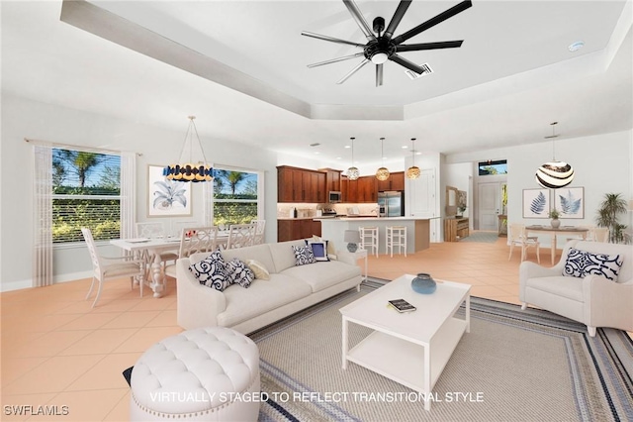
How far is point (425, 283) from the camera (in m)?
2.463
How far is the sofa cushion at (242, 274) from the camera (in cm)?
276.0
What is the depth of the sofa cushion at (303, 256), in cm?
369.0
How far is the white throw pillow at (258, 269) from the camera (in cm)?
295.3
